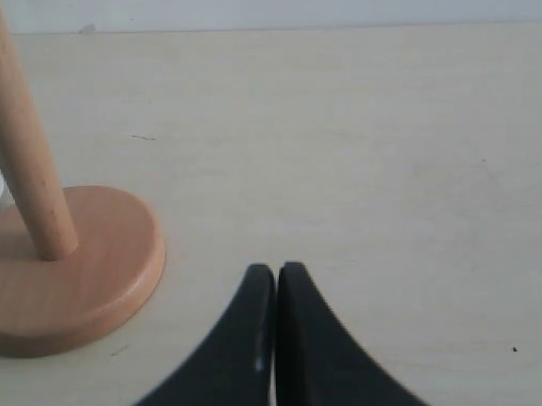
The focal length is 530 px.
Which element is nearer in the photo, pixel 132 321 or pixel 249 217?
pixel 132 321

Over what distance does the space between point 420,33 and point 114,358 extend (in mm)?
516

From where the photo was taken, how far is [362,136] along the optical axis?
0.461m

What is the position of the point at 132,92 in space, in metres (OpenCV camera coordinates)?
(-0.142, -0.114, 0.537)

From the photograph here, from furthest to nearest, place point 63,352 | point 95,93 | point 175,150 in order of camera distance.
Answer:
1. point 95,93
2. point 175,150
3. point 63,352

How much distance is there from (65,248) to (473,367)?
0.783 feet

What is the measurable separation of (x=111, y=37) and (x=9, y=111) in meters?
0.445

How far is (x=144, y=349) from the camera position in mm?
303

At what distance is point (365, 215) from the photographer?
38.2cm

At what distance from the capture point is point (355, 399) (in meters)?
0.070

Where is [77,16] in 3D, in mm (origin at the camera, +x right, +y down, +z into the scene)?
(-239, -231, 645)

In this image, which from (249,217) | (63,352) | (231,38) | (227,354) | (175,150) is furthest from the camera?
(231,38)

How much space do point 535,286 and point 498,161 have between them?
132mm

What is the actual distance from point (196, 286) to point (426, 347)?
0.460ft

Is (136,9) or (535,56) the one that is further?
(136,9)

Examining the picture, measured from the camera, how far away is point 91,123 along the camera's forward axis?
49.3 centimetres

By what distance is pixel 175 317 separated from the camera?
1.047 feet

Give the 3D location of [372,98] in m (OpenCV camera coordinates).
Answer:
(0.100, -0.103, 0.512)

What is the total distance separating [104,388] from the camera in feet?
0.941

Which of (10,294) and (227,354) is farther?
(10,294)

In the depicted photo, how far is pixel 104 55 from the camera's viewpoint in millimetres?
611

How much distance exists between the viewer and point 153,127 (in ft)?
1.586

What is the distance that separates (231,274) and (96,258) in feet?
0.272
